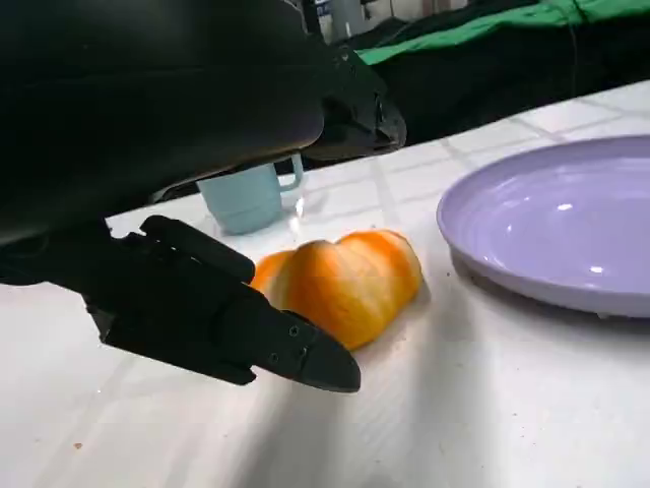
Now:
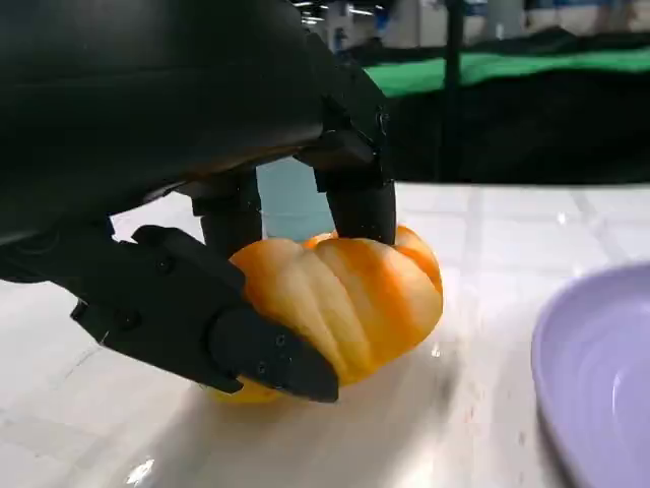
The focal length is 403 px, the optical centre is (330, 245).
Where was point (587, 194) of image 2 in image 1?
[449, 140]
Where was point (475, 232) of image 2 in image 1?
[383, 184]
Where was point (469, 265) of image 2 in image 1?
[387, 205]
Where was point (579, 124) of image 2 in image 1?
[432, 92]
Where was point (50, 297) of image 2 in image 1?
[68, 328]
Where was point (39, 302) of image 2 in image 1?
[61, 335]
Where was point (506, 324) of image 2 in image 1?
[422, 227]
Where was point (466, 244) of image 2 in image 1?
[380, 193]
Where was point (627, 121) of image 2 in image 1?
[464, 82]
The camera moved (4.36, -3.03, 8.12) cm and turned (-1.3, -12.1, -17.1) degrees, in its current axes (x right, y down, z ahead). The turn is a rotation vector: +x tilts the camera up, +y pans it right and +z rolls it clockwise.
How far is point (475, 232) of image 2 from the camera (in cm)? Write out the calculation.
In image 1: (383, 184)
Lens distortion: small
Corrected for the turn = (383, 184) rotated by (1.3, 12.1, 17.1) degrees = (491, 204)
Shift in y = 204 - 232 = -28 px
Pixels from centre = 204 - 245 = -41 px
Depth = (focal length * move down - pixels from centre * move ahead) / shift = (403 * (-3.03) - (-41) * 8.12) / (-28) = (-1221.09 - (-332.92)) / (-28) = -888.17 / (-28) = 31.7 cm
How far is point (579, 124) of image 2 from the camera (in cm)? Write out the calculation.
In image 1: (432, 92)
Lens distortion: small
Corrected for the turn = (432, 92) rotated by (1.3, 12.1, 17.1) degrees = (577, 121)
Shift in y = 121 - 124 = -3 px, too small to triangulate
Depth by eye: about 61.4 cm
